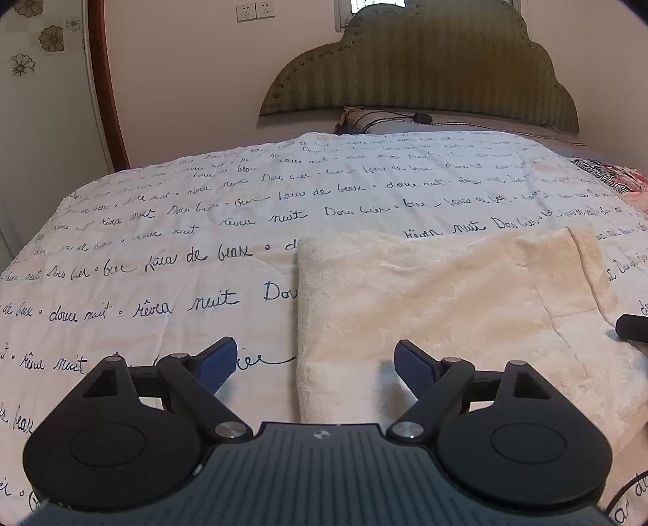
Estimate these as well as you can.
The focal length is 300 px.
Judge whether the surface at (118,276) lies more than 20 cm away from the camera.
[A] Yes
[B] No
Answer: A
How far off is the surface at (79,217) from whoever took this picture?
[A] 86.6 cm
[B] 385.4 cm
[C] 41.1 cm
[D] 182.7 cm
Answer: C
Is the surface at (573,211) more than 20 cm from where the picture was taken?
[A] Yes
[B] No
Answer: A
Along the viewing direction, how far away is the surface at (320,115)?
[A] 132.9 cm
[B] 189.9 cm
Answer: A
